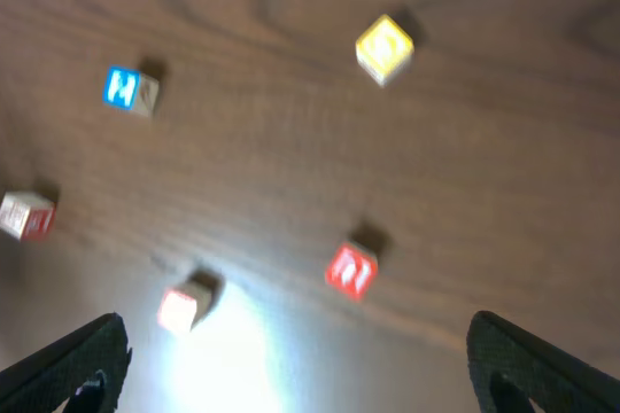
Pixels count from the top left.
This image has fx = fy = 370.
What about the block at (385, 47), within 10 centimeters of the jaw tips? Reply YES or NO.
NO

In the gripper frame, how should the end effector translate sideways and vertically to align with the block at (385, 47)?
right 6.5 centimeters, up 6.3 centimeters

